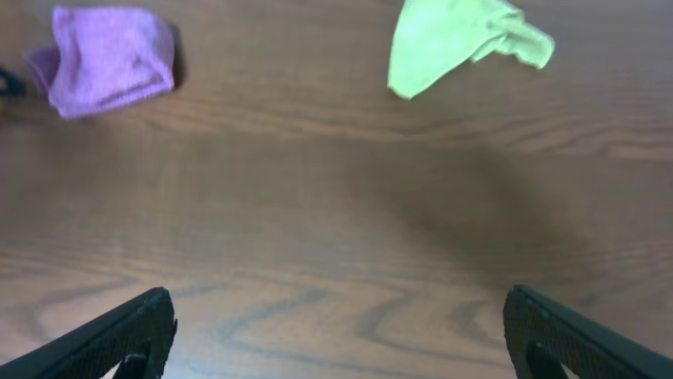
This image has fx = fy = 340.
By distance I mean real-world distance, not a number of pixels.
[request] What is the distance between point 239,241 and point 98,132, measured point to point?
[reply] 23.0 centimeters
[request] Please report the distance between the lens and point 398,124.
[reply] 42.5 centimeters
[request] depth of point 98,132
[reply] 41.2 centimeters
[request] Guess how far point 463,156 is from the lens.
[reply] 40.9 centimeters
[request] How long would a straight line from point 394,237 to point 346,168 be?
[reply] 9.6 centimeters
